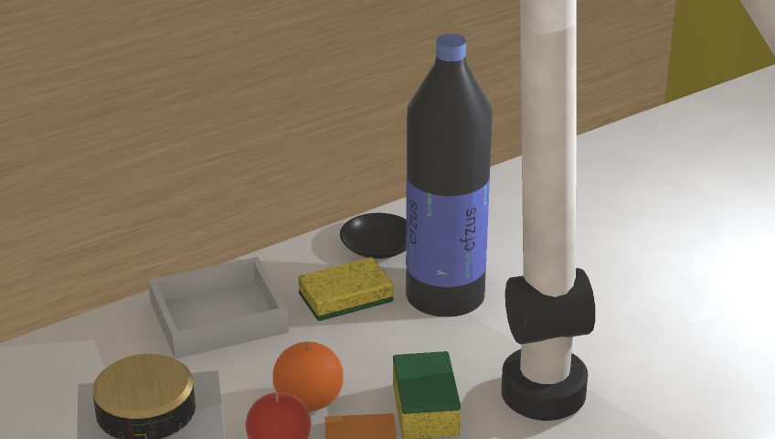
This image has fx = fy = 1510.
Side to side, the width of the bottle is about 0.09m.
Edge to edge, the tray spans 0.13m.
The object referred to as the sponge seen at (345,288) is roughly 0.10m long.
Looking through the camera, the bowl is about 1.77m away.
